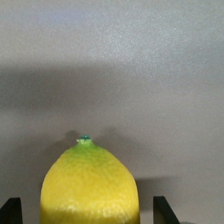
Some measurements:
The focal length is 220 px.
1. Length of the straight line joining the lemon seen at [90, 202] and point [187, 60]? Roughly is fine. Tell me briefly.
0.11 meters
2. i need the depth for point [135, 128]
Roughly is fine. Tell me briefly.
The depth is 0.16 meters.
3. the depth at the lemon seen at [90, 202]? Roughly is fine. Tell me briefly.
Estimated at 0.10 meters.
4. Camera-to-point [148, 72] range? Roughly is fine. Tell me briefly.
Approximately 0.15 meters.
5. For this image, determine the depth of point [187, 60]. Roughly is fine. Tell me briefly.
It's about 0.15 meters away.
